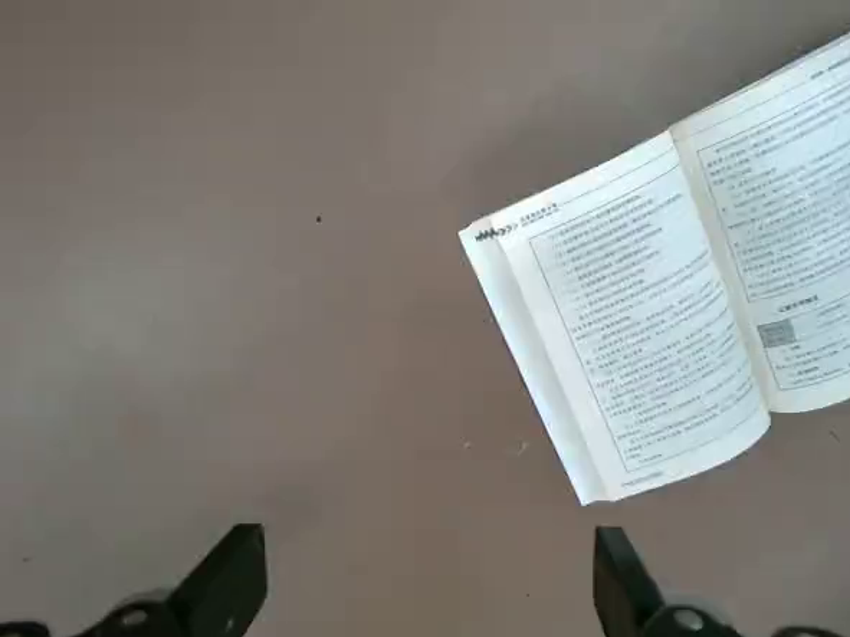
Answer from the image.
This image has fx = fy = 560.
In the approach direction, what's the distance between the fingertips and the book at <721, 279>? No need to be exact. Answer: roughly 26 centimetres
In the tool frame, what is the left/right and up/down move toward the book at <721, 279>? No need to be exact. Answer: right by 19 centimetres, up by 7 centimetres
